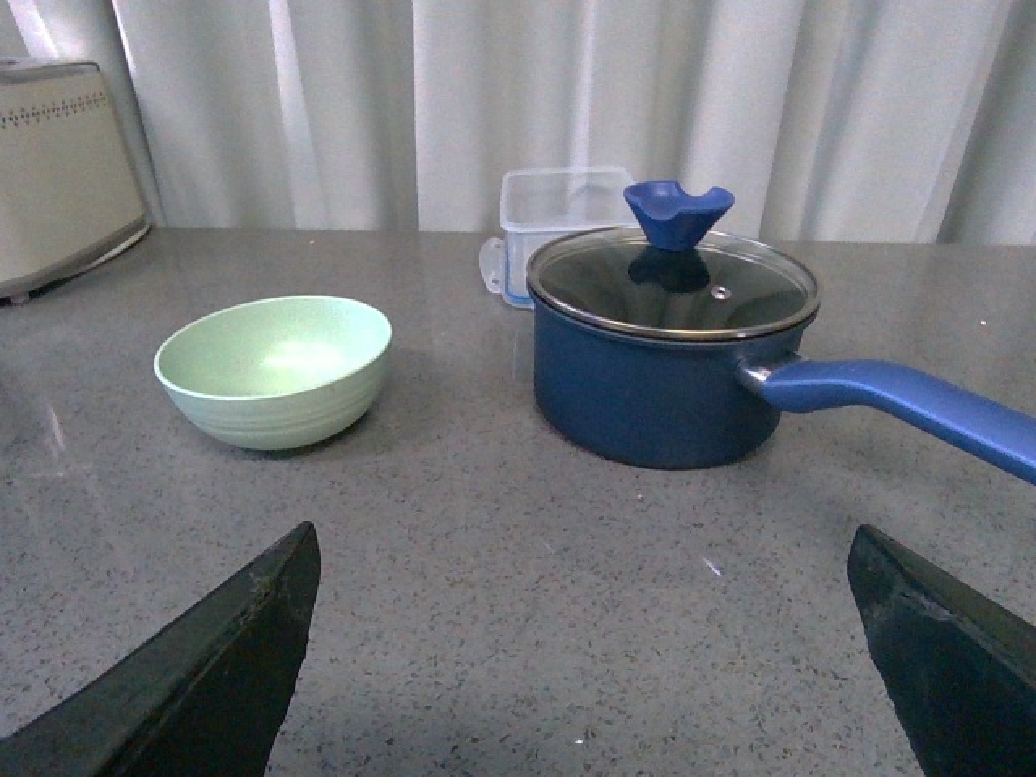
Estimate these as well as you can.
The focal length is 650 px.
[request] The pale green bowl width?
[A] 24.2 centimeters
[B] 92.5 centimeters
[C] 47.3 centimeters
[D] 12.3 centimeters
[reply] D
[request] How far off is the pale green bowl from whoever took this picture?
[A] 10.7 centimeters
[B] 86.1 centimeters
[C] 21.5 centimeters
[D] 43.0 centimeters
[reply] D
